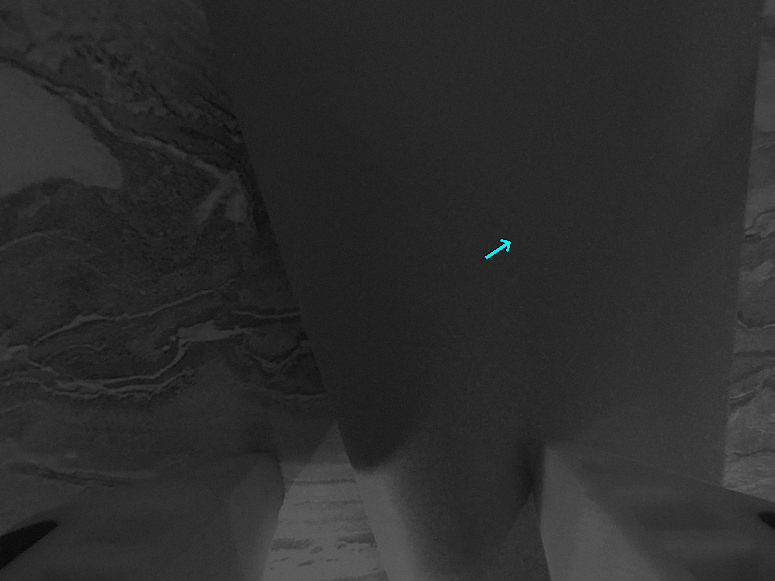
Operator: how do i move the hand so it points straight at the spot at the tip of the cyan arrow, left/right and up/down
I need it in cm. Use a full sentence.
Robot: Before approaching the spot at the tip of the cyan arrow, the arm must first move 1.9 centimeters to the right and 4.4 centimeters up.
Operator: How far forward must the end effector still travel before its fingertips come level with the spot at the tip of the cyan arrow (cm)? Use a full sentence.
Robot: The forward offset of the spot at the tip of the cyan arrow from the gripper's fingertips along the approach axis is 1.0 centimeters.
